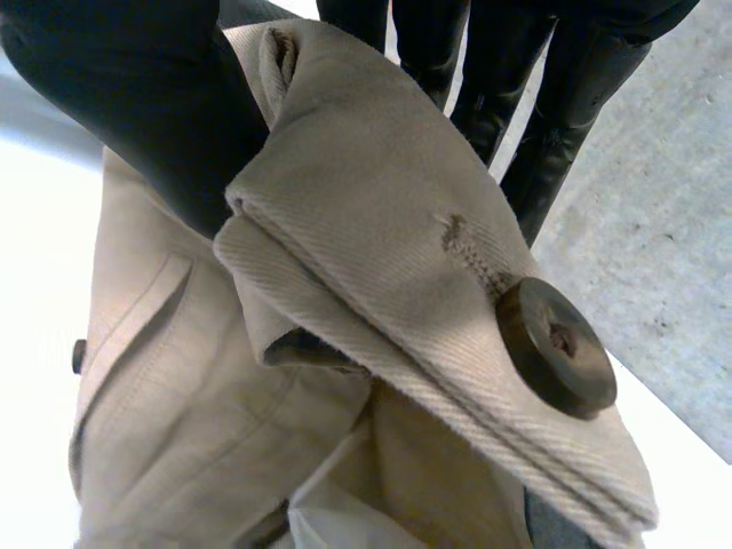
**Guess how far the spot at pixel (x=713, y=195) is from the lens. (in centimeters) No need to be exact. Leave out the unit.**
56

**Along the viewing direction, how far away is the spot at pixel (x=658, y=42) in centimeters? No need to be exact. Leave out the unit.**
58

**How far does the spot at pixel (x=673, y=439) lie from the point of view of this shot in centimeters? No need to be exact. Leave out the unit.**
53

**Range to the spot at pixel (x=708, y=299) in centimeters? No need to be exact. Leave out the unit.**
57

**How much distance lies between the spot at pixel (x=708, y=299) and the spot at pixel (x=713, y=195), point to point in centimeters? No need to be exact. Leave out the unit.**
13

